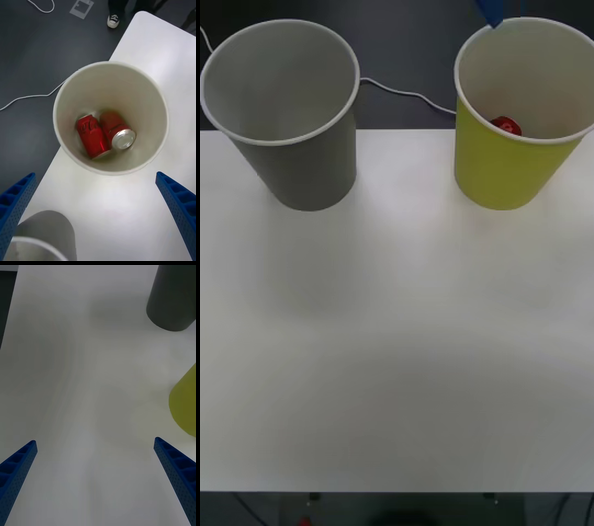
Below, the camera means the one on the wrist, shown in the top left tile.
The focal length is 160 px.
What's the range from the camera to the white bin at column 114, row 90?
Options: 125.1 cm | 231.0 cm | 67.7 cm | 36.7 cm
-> 36.7 cm
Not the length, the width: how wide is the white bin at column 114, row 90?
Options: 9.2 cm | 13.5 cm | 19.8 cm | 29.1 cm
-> 19.8 cm
